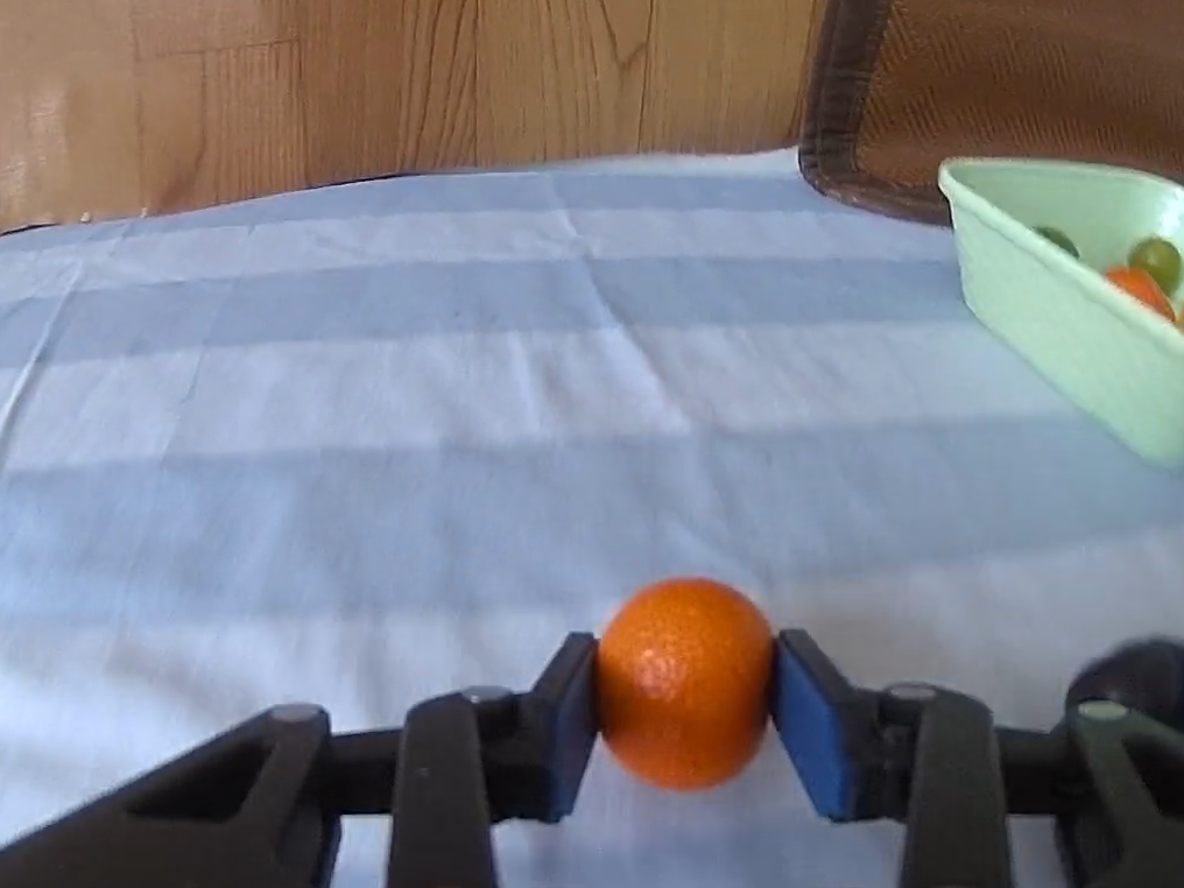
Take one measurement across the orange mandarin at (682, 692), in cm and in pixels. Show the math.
Actual span ~ 3.5 cm
Edge pixels: (677, 790), (689, 579)
Apparent span = sqrt((689 - 677)**2 + (790 - 579)**2) = 211 px
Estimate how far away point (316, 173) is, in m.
0.400
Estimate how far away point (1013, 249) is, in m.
0.299
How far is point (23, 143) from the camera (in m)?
0.327
